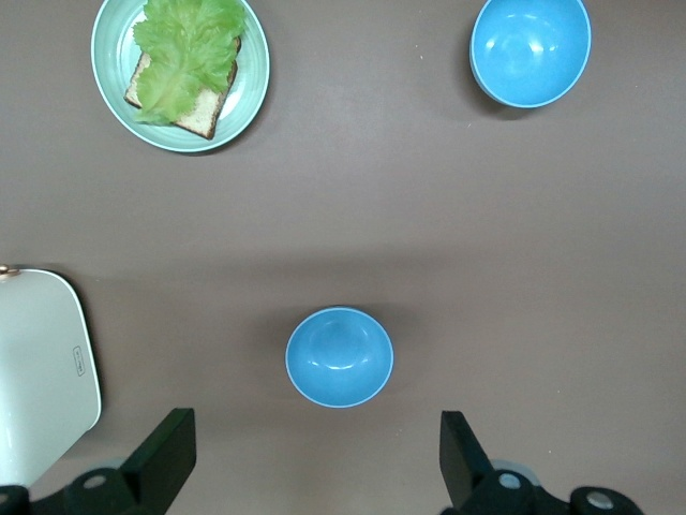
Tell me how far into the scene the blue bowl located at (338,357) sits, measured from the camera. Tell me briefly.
Close to 0.564 m.
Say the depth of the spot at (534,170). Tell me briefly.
Estimated at 0.530 m.
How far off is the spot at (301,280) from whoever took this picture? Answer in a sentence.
It's roughly 0.550 m from the lens.
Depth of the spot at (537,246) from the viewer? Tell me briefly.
Close to 0.551 m.
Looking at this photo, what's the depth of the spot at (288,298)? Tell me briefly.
Roughly 0.555 m from the viewpoint.
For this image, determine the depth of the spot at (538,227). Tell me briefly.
0.546 m or so.
